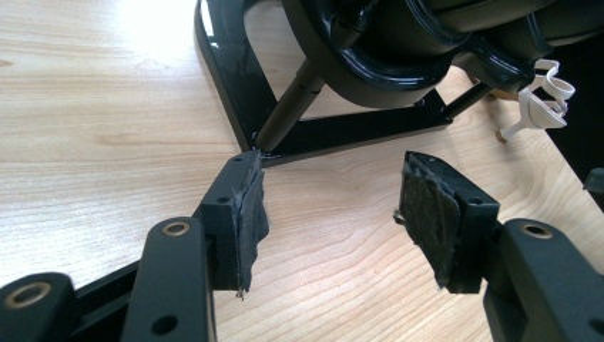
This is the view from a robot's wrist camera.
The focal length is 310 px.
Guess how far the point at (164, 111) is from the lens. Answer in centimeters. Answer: 20.1 centimeters
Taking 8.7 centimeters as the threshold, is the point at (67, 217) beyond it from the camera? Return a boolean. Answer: True
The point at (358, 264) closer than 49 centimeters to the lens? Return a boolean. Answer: True
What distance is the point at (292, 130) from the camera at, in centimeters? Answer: 23.3 centimeters
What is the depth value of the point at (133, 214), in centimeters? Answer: 16.4 centimeters
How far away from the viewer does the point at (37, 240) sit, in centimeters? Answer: 14.0 centimeters
